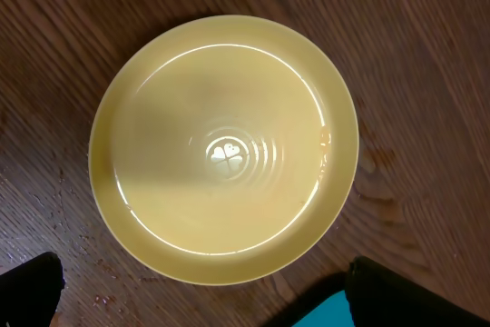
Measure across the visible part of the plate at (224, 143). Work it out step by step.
Real size ≈ 18.6 cm
Edges: (89, 150), (357, 150)
Apparent size = 357 - 89 = 268 px
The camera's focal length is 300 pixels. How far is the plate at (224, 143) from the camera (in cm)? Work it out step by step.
Depth = focal length · real size / apparent size = 300 · 18.6 / 268 = 20.8 cm
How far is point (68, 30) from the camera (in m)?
0.189
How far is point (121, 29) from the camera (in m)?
0.195
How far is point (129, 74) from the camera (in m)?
0.178
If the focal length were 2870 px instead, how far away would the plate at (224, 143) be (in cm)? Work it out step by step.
Depth = focal length · real size / apparent size = 2870 · 18.6 / 268 = 199.2 cm
